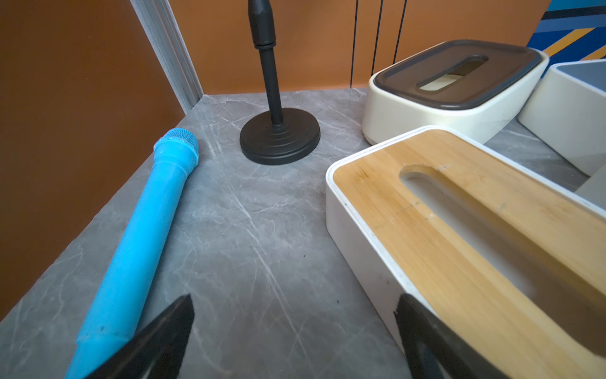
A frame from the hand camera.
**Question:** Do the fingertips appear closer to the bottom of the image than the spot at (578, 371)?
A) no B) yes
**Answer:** A)

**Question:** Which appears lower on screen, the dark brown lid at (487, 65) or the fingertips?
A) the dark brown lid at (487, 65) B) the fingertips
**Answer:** B)

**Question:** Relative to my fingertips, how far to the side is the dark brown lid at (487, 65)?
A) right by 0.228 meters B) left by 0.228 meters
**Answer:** A)

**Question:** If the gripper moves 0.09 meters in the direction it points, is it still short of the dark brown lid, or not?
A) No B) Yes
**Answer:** B)

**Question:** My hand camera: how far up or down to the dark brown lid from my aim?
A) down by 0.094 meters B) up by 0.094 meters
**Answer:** B)

